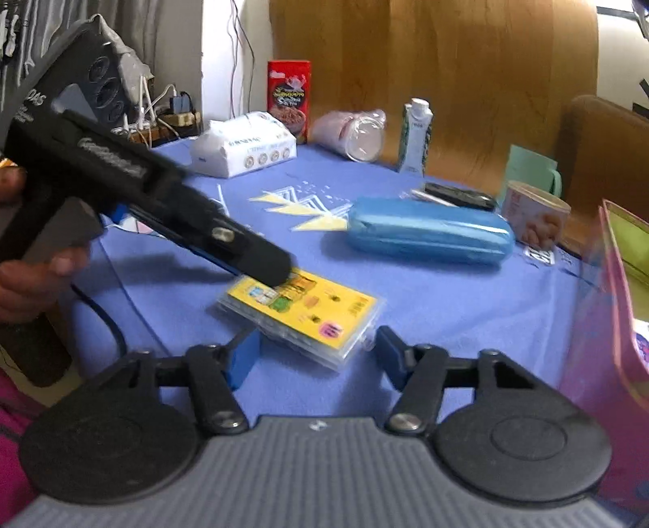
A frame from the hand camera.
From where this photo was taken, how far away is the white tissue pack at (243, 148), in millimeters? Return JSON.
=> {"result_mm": 381}
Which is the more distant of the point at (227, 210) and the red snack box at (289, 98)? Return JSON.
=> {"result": "red snack box at (289, 98)"}
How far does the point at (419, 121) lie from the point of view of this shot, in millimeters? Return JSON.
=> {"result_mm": 429}
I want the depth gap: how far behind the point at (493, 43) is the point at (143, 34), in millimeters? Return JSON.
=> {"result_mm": 417}
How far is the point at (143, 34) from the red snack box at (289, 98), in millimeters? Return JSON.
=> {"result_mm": 823}
